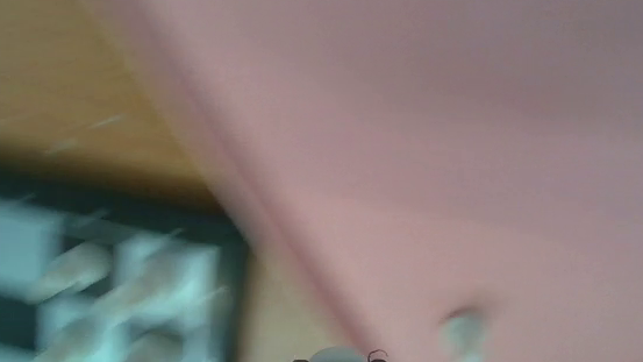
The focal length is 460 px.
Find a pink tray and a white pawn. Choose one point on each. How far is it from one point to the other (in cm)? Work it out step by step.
Pink tray: pixel (448, 126), depth ≈ 16.6 cm
White pawn: pixel (84, 264), depth ≈ 18.0 cm
Gap across the image ≈ 15.0 cm
Depth gap = 18.0 - 16.6 = 1.4 cm
Total distance = sqrt(gap across the image^2 + depth gap^2) = sqrt(15.0^2 + 1.4^2) = 15.1 cm
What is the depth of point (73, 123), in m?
0.18
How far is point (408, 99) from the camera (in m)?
0.17
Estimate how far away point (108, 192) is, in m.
0.18
